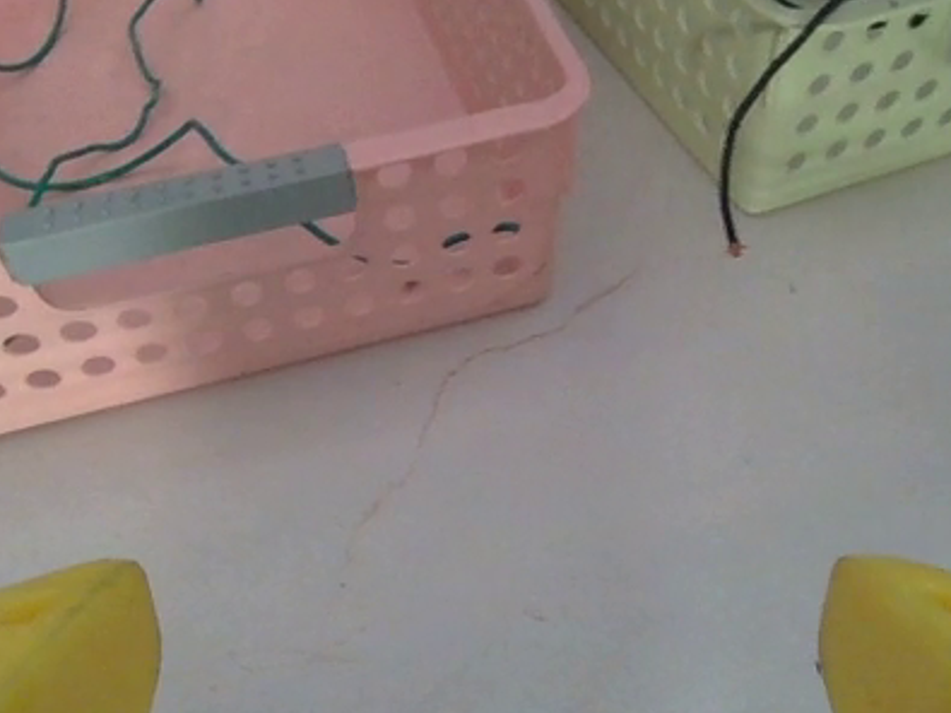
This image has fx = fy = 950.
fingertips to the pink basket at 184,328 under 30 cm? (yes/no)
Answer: Yes
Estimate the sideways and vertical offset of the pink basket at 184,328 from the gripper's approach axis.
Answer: 8.0 cm to the left and 5.6 cm down
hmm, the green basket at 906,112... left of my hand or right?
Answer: Right
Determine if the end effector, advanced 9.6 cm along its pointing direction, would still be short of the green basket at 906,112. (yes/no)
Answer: Yes
